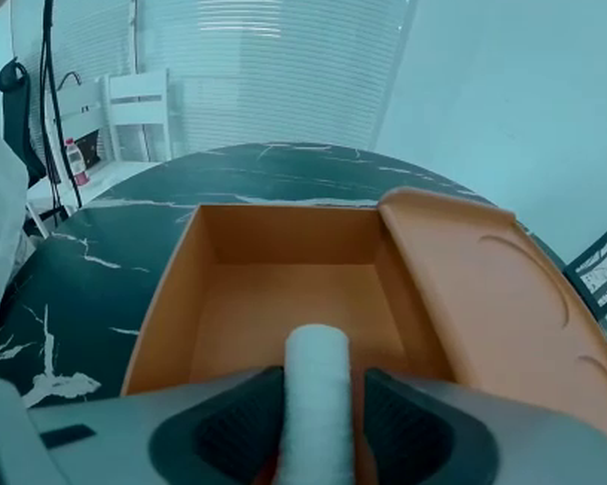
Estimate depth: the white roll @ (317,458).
6.7 cm
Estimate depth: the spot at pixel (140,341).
7.4 cm
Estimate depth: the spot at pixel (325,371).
8.9 cm
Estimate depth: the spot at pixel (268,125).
95.2 cm
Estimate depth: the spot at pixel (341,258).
18.6 cm
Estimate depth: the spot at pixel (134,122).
94.0 cm
